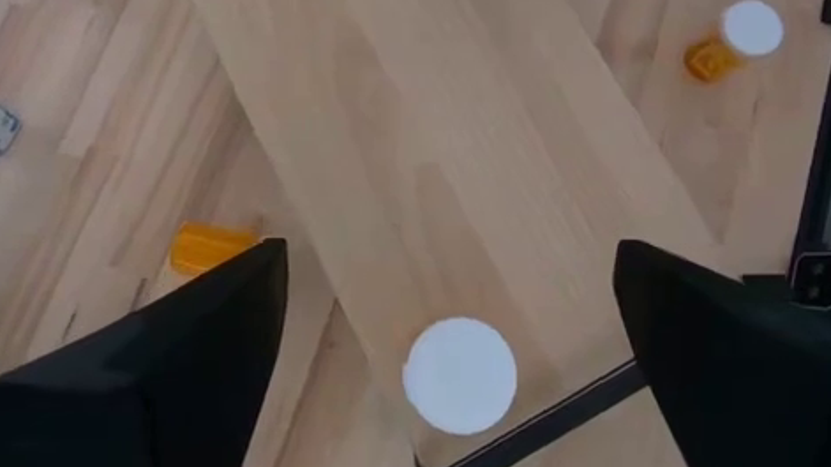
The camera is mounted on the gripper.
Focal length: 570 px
Question: From the wrist camera's point of view, how high or low is the white-capped bottle at pixel 457,370 relative to the gripper's aim, in centimetres?
Answer: down by 10 cm

Question: What is the depth value of the white-capped bottle at pixel 457,370, in centimetres?
Answer: 23 cm

